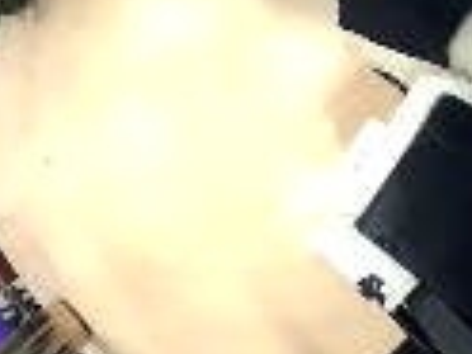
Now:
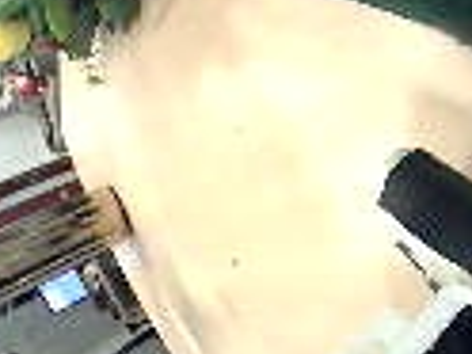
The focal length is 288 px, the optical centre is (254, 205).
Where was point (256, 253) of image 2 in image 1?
out of view
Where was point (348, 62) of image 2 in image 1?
[267, 300]
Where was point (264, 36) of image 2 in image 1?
[206, 270]
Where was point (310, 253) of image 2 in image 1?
out of view
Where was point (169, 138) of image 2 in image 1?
[132, 294]
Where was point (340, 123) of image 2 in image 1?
[267, 324]
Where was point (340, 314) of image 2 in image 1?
out of view
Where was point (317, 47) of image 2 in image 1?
[246, 288]
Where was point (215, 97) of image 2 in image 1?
[172, 287]
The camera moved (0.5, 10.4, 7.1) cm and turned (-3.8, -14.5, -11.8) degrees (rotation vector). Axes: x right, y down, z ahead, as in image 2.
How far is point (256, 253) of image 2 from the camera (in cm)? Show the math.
In image 1: out of view, so can't triangulate
Depth ≈ 19.3 cm
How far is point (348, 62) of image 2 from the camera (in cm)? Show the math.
In image 1: (267, 300)
Lens distortion: too large to triangulate
Depth ≈ 9.7 cm
